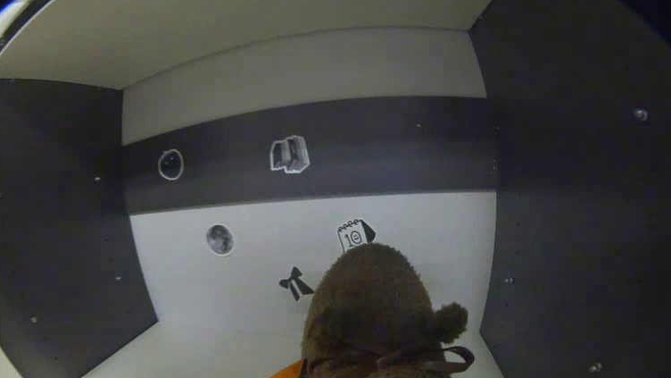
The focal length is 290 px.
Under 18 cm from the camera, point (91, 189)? No.
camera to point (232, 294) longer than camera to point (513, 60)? Yes.
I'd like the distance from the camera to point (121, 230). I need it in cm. About 33.1 cm.
